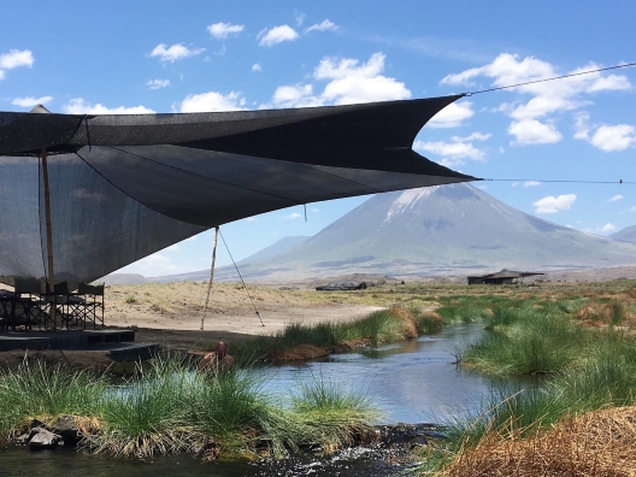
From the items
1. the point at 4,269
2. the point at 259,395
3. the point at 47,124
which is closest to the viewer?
the point at 259,395

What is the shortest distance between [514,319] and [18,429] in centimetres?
1562

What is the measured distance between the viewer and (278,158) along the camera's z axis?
1274cm

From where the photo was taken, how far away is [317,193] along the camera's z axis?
1507 cm

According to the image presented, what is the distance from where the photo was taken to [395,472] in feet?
21.6

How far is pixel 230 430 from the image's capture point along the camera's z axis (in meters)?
7.57

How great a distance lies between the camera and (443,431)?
6.87 meters

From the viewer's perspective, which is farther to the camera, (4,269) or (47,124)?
(4,269)

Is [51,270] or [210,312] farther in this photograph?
[210,312]

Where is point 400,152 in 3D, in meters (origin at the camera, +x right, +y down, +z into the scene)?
(1.30, -1.36, 12.46)

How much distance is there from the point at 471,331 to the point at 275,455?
1609 centimetres

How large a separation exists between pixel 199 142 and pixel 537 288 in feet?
215

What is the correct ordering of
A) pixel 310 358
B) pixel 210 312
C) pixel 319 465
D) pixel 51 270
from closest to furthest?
pixel 319 465, pixel 51 270, pixel 310 358, pixel 210 312

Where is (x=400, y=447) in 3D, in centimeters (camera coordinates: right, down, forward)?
(81, 206, 759)

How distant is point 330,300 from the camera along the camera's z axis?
44313mm

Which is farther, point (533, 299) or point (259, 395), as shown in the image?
point (533, 299)

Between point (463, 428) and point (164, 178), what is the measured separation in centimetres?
939

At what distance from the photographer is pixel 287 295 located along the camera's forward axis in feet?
141

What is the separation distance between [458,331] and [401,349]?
5.66 m

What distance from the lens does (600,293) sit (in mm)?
50746

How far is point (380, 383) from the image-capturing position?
11941mm

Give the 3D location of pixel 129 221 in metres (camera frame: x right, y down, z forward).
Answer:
(-4.15, -0.38, 16.87)

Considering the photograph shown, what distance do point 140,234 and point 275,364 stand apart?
5.29m
